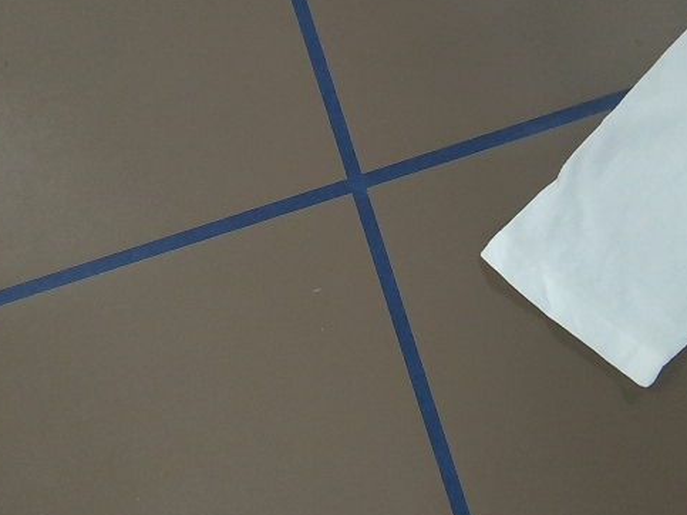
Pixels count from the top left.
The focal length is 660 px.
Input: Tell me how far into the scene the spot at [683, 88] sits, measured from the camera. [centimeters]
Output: 42.6
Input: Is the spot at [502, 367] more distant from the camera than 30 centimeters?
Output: Yes.
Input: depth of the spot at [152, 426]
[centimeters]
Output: 43.1
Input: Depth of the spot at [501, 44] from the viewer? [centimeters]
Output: 44.2
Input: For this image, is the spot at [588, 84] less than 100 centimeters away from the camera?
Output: Yes.
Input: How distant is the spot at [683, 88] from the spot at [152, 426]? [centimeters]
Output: 40.9
